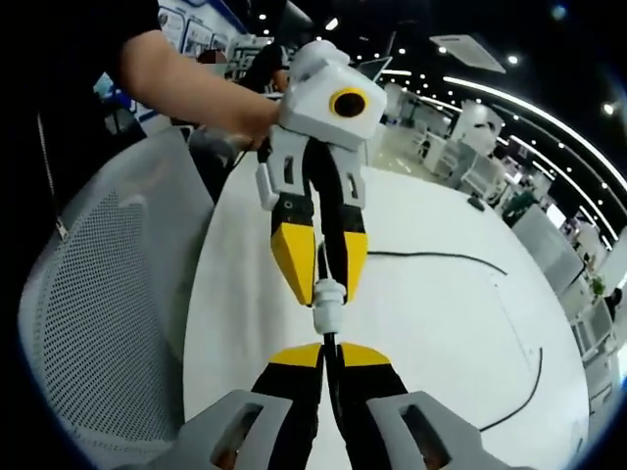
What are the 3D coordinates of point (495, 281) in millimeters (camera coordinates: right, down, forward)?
(432, 96, 372)

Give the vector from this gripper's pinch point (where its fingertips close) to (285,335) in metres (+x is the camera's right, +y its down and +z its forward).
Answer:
(-0.043, 0.041, 0.086)

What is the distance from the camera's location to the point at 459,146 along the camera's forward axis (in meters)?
2.71

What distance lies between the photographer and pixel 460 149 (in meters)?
2.70

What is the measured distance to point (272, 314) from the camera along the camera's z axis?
227 millimetres

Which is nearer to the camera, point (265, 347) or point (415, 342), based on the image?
point (265, 347)

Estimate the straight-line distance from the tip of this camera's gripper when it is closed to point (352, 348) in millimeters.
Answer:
36

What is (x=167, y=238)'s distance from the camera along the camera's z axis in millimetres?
218

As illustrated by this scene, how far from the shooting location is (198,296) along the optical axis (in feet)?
0.71

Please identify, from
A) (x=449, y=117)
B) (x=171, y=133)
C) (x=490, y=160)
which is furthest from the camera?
(x=449, y=117)

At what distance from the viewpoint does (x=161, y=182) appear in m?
0.21

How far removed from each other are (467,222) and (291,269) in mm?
682

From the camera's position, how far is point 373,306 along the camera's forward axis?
26.5 cm

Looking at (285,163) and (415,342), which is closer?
(285,163)

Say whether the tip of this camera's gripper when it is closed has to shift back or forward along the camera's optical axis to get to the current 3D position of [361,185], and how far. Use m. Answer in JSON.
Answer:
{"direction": "forward", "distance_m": 0.043}

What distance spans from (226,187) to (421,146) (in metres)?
4.93

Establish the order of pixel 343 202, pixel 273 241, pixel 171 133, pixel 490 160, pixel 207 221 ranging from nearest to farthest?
pixel 273 241 → pixel 343 202 → pixel 171 133 → pixel 207 221 → pixel 490 160

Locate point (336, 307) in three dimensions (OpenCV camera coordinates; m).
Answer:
(0.009, 0.038, 0.116)

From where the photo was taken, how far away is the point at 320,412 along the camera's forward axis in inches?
6.04

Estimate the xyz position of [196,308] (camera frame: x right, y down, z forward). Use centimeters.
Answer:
(-14.6, 7.8, 20.4)

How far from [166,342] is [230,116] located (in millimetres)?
276

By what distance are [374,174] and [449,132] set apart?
18.040 feet

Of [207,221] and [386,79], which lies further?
[386,79]

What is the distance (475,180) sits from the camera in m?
2.34

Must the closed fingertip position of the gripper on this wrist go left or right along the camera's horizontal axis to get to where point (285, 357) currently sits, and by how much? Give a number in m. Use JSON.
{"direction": "left", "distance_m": 0.020}

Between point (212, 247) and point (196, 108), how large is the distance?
20.0cm

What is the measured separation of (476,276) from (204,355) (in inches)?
20.20
